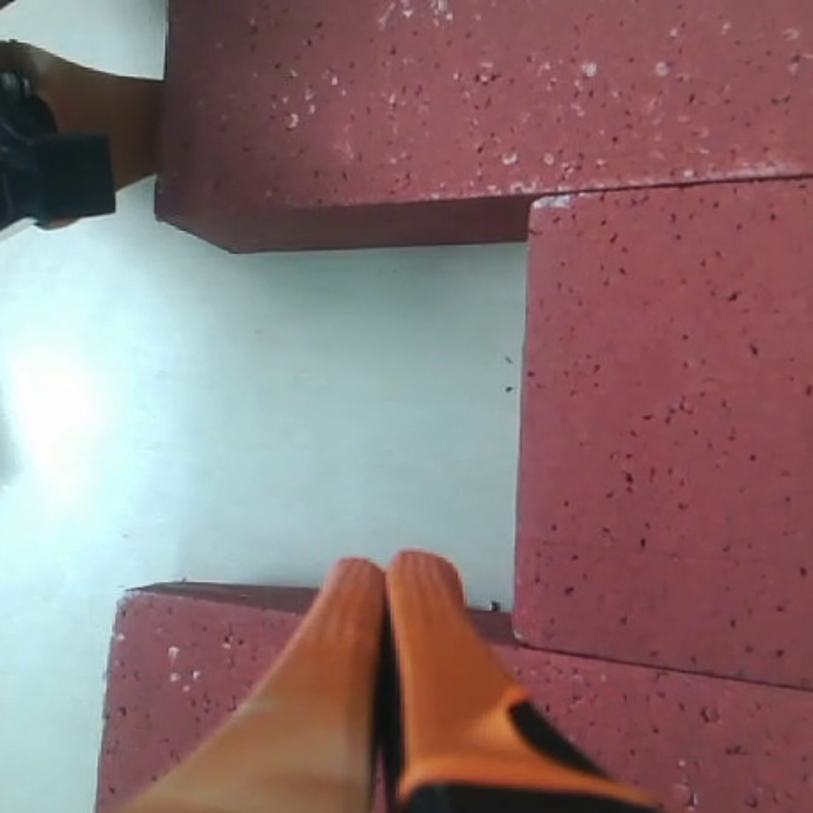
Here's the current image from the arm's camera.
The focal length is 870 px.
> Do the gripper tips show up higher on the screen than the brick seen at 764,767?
yes
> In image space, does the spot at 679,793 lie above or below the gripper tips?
below
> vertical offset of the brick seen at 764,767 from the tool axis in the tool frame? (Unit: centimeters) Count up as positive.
-7.8
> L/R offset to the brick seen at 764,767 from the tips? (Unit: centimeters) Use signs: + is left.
-8.5
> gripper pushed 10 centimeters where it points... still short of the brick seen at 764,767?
no
